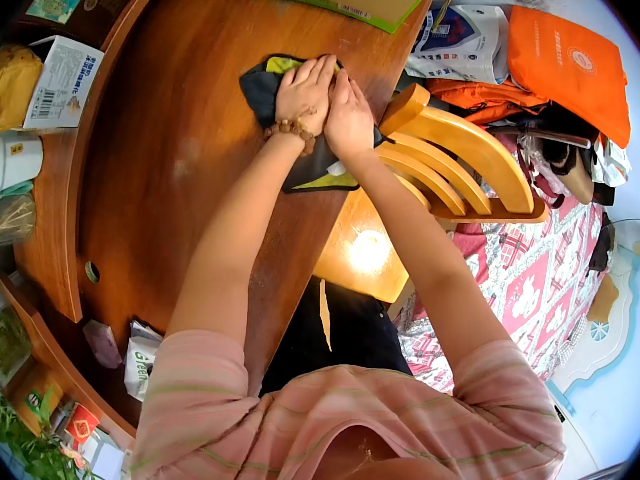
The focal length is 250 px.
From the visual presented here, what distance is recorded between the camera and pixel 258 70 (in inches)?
12.93

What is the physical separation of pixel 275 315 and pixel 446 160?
0.52 metres

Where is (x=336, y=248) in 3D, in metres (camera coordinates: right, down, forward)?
(0.053, 0.027, 0.799)

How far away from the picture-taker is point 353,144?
0.35 metres

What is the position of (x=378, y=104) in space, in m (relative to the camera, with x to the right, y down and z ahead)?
(0.104, -0.240, 0.379)

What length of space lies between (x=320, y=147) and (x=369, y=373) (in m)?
0.34

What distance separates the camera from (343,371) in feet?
0.88

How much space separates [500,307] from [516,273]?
168 millimetres

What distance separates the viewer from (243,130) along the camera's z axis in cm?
37.6

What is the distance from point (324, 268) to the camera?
804 mm

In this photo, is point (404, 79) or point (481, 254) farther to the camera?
point (481, 254)

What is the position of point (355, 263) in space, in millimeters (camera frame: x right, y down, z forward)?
(120, 78, 820)

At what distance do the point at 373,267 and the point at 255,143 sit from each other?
0.59 m

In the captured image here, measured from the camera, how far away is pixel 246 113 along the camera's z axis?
0.36 metres

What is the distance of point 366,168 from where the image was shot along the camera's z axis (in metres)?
0.35

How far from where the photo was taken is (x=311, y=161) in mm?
394

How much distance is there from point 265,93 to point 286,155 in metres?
0.13

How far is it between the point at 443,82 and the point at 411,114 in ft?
1.50

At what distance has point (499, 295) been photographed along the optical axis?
83.4 cm
